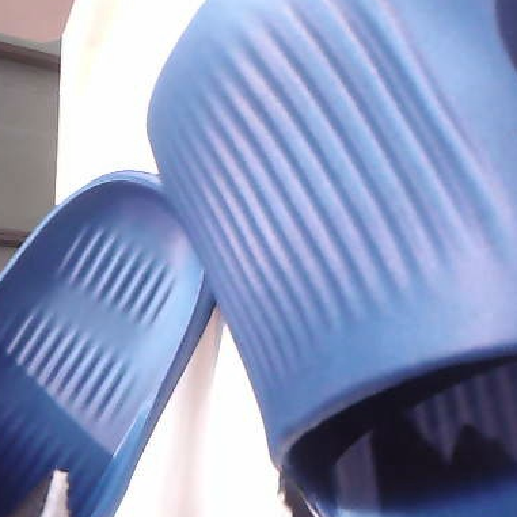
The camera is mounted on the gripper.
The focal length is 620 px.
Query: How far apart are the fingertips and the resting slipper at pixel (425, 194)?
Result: About 6.4 cm
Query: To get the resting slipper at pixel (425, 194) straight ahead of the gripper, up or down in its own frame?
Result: Up
